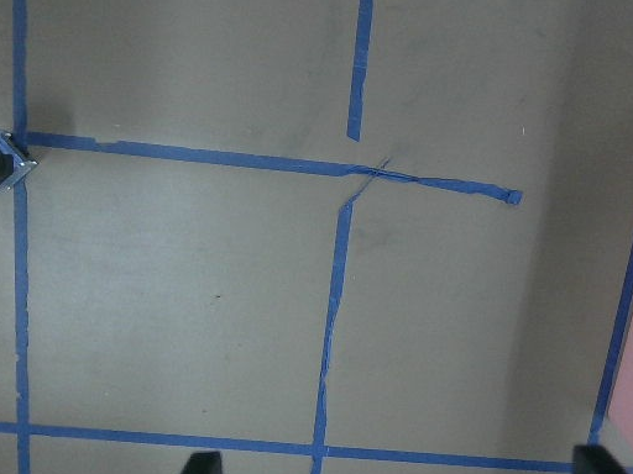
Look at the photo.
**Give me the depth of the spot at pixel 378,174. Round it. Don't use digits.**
forty-four centimetres

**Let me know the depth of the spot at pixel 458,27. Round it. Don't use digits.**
forty-two centimetres

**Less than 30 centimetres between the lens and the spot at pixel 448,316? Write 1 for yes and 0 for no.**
0

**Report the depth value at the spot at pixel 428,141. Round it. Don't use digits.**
forty-four centimetres

